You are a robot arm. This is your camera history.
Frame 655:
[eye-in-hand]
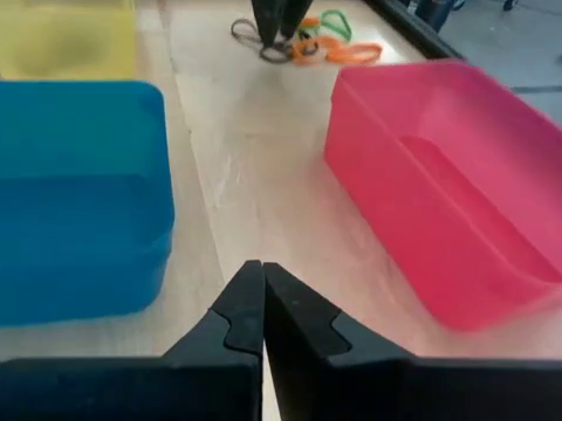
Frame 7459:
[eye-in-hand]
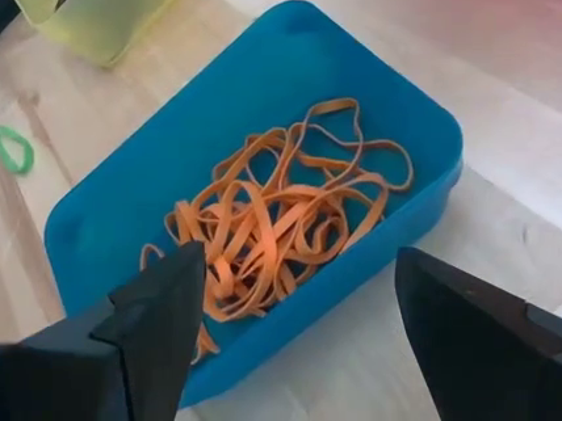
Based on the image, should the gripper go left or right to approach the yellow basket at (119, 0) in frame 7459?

Left.

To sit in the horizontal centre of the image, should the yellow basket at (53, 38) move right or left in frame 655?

Right.

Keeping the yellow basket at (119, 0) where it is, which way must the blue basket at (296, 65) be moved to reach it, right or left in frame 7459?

Left.

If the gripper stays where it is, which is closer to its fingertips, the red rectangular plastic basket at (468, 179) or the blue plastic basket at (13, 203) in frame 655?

The blue plastic basket.

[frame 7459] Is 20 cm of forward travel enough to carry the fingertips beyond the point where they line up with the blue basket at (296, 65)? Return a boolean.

True

